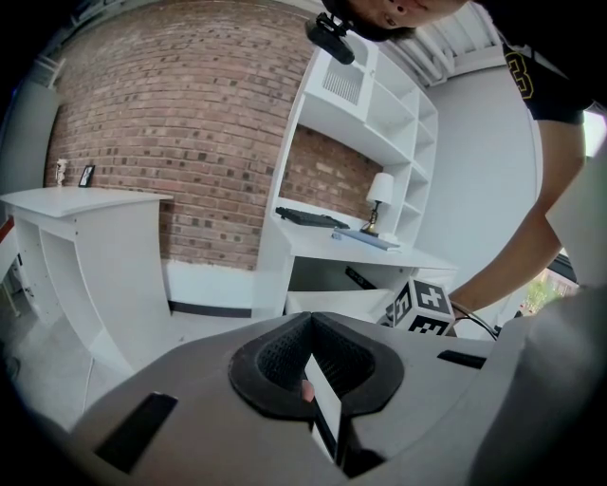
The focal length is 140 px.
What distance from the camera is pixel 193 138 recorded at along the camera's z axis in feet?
1.770

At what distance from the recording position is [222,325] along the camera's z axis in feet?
2.743

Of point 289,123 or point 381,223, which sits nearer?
point 289,123

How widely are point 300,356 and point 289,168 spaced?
86.1 centimetres

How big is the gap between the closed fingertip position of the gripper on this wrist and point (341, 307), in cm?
27.8

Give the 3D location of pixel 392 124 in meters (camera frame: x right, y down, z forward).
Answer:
(0.603, -0.839, 0.766)

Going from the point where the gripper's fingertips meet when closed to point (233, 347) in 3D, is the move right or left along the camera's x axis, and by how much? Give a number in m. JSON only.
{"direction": "left", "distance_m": 0.043}

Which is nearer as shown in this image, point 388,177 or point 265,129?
point 265,129

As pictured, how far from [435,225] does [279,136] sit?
3.859ft

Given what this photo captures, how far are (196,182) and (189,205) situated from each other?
13.1cm

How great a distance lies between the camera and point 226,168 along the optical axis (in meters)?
0.660

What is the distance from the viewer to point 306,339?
93 mm

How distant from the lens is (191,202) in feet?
2.111

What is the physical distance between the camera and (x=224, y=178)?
0.674m

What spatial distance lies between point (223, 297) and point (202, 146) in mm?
934

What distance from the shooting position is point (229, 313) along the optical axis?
907 mm

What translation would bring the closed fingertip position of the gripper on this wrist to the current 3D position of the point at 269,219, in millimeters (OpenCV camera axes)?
(-142, -132, 384)

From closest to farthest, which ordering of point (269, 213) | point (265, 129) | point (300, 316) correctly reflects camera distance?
1. point (300, 316)
2. point (269, 213)
3. point (265, 129)

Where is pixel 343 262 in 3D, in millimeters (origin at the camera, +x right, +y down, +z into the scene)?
(179, 102, 697)

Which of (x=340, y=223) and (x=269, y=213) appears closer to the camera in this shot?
(x=269, y=213)

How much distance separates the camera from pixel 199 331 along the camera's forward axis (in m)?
0.710

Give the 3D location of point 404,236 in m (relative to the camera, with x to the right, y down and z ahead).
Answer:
(0.727, -0.039, 0.961)

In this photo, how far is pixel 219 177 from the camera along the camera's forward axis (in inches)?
26.04

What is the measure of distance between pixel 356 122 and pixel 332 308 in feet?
2.473

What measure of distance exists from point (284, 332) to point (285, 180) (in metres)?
0.832

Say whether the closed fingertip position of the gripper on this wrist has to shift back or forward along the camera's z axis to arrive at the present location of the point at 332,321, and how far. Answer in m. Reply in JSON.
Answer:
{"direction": "back", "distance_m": 0.020}

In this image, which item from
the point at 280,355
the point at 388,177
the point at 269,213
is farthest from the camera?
the point at 388,177
